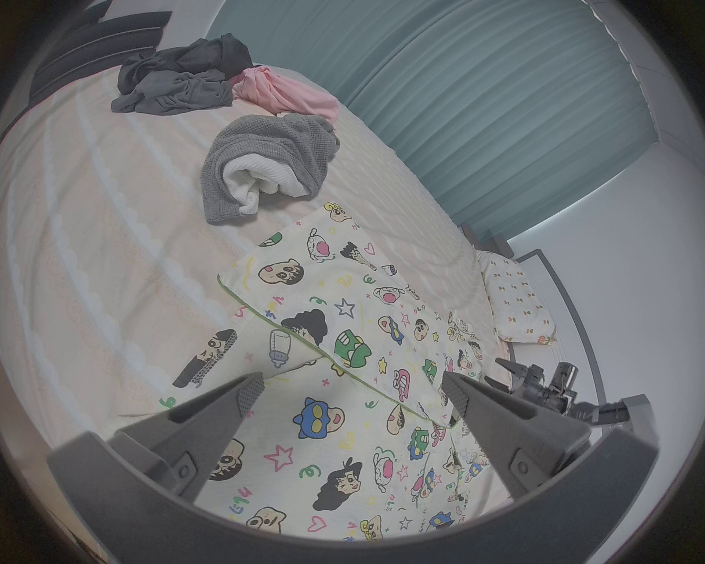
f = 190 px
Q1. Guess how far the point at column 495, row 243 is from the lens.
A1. 134.7 centimeters

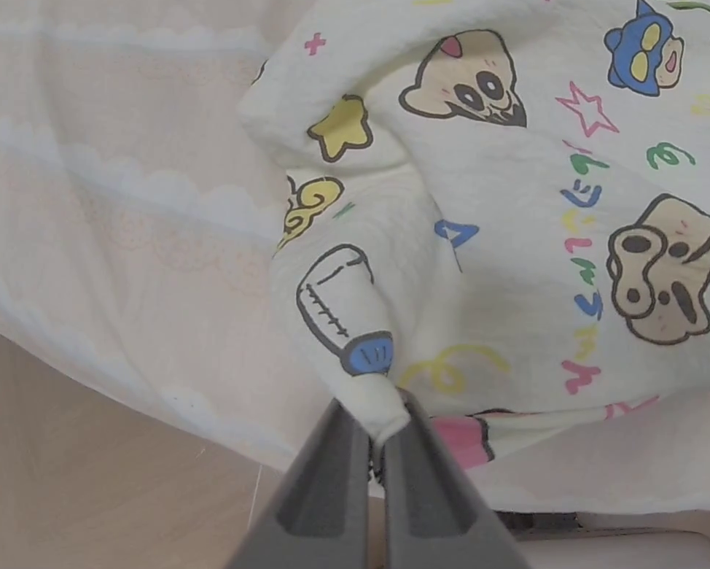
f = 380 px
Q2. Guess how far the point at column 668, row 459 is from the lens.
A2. 11.0 centimeters

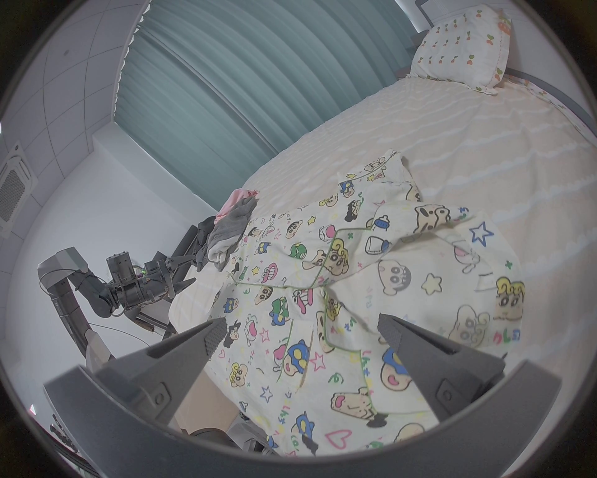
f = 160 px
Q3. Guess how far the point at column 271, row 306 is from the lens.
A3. 27.2 centimeters

